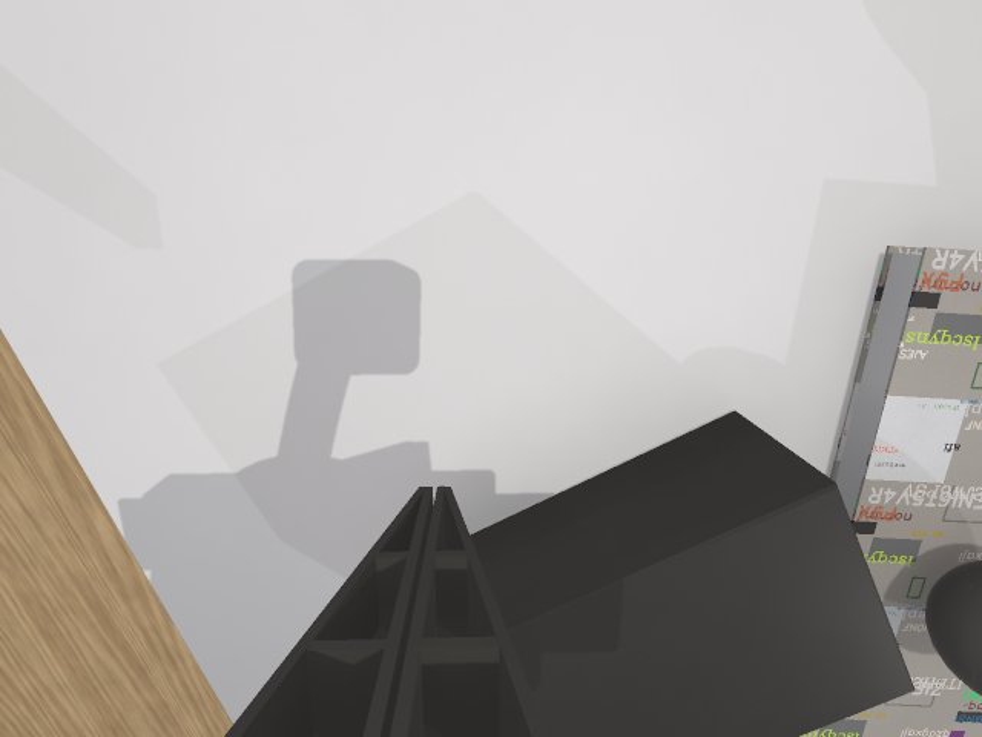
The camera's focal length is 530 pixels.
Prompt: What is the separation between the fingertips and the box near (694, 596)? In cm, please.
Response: About 6.4cm.

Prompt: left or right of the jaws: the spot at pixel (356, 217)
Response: Left.

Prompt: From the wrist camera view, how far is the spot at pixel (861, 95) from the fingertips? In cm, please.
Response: About 15.8cm.

